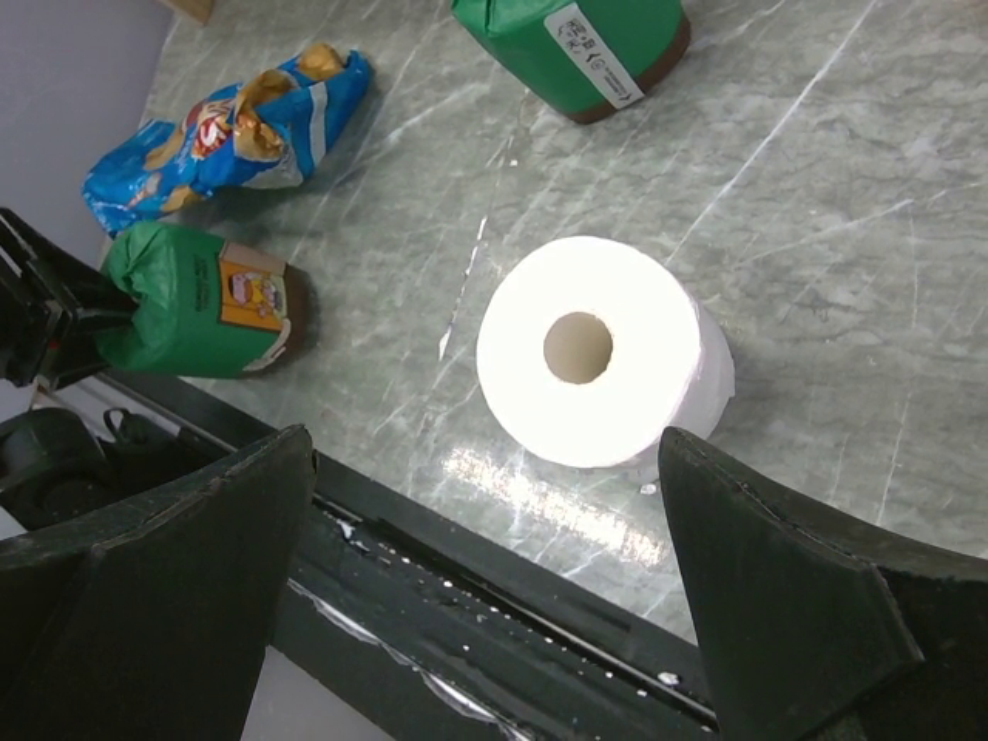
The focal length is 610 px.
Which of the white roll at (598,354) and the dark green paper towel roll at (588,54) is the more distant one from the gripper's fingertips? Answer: the dark green paper towel roll
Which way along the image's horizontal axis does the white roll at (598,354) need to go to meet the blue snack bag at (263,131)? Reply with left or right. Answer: left
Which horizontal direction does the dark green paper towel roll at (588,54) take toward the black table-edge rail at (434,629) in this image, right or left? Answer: left
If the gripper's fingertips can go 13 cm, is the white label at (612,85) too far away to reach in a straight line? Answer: yes
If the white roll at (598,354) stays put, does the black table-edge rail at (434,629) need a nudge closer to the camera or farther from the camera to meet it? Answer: closer
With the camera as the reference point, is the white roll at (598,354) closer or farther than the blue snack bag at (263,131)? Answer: closer
